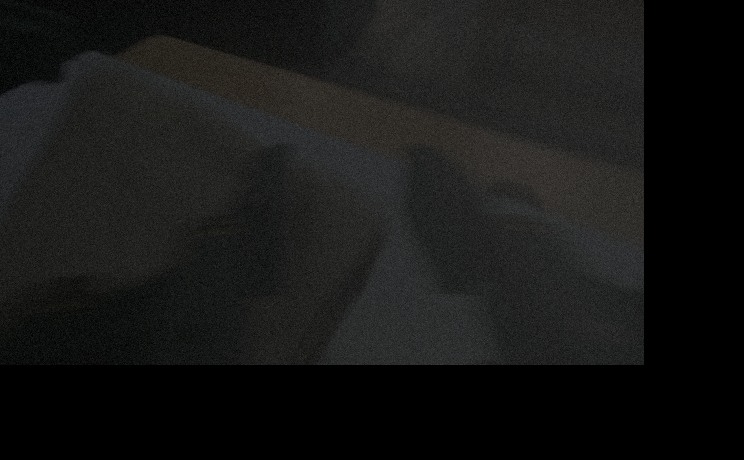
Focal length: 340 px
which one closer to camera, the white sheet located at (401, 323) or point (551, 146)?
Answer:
The white sheet located at (401, 323).
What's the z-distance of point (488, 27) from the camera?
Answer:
1.29 metres.
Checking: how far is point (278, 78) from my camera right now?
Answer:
0.44 metres.
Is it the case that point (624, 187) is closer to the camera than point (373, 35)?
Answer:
Yes.
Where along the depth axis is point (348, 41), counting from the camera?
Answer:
1.82 metres.
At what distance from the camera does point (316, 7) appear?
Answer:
1.33 metres.
